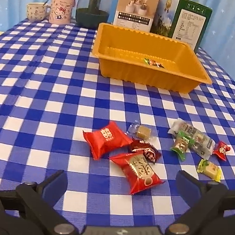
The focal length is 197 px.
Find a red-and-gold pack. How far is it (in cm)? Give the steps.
Position in the image: (140, 170)
Edge pixels: (125, 153), (147, 189)
Apparent size = sqrt((147 - 125)**2 + (189 - 153)**2) = 42 px
Real size ~ 5.5 cm
Distance = focal length * real size / apparent size = 197 * 5.5 / 42 = 25.8 cm
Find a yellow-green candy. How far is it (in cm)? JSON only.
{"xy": [209, 168], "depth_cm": 28.8}
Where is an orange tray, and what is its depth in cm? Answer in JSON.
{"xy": [127, 76], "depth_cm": 41.7}
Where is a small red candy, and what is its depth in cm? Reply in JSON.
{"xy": [221, 150], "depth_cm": 31.8}
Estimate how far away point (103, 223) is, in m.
0.20
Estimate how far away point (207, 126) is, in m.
0.39
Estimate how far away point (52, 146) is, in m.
0.27
